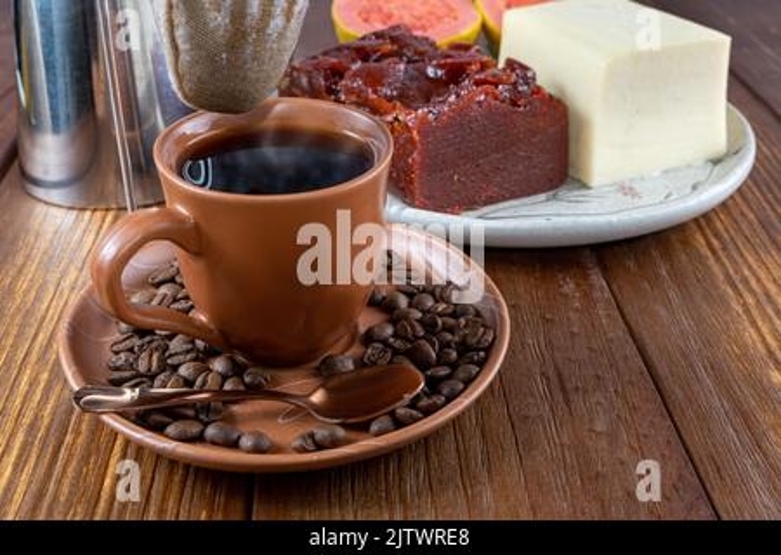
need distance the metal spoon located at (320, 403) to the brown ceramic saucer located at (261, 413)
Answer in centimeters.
approx. 1.9 centimeters

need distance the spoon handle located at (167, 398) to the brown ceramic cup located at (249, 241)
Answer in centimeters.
approx. 5.4 centimeters

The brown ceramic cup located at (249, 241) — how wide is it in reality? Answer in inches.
approx. 3.9 inches

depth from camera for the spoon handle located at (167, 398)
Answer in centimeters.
approx. 48.9 centimeters

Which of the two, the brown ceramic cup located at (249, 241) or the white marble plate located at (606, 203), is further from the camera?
the white marble plate

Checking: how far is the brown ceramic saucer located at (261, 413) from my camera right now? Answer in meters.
approx. 0.501 meters

